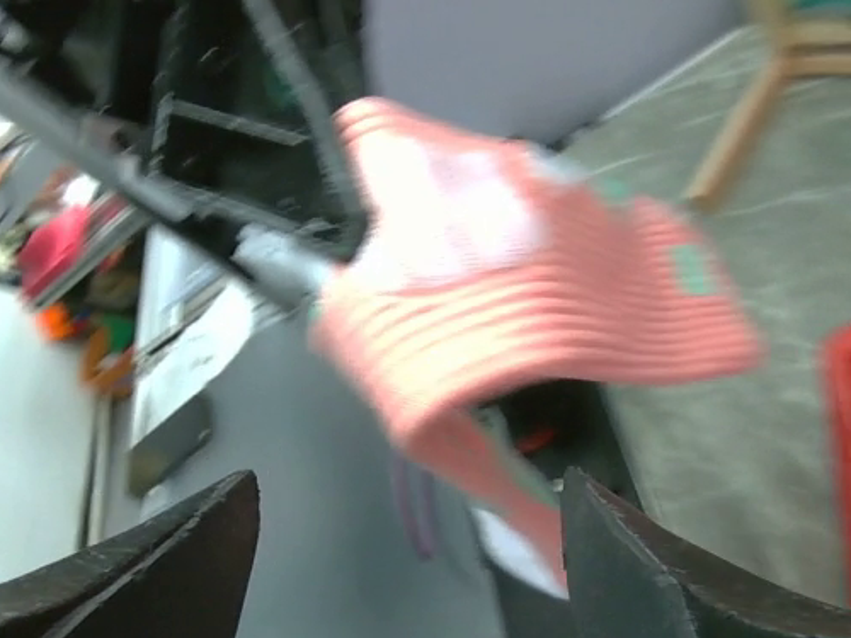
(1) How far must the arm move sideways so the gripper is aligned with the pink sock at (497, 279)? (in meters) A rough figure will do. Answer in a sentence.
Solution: Relative to the jaws, the side-to-side position of the pink sock at (497, 279) is 0.02 m to the right.
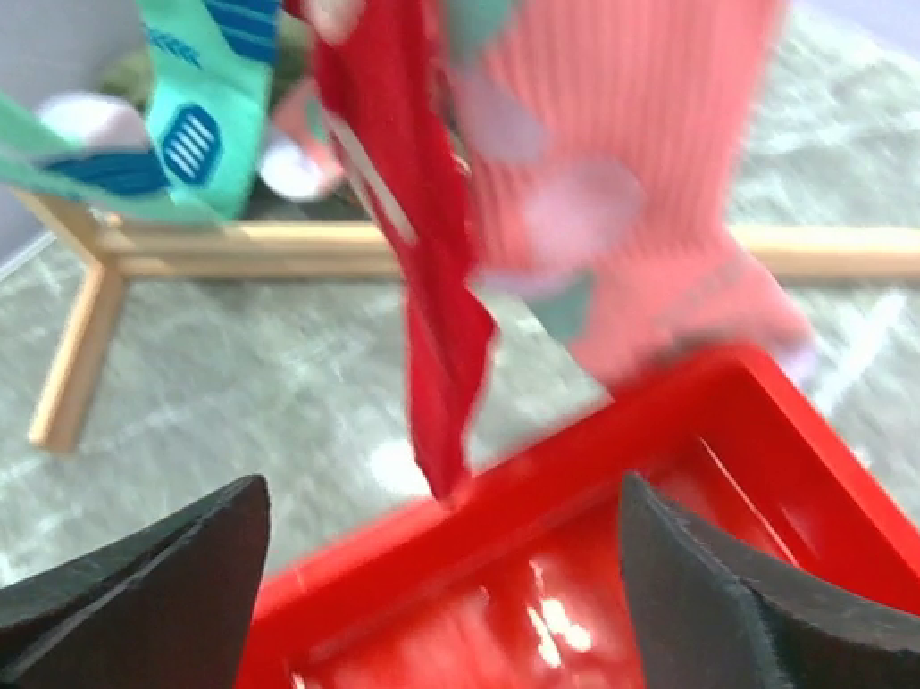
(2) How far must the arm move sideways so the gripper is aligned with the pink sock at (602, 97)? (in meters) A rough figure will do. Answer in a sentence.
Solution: Relative to the jaws, the side-to-side position of the pink sock at (602, 97) is 0.04 m to the right.
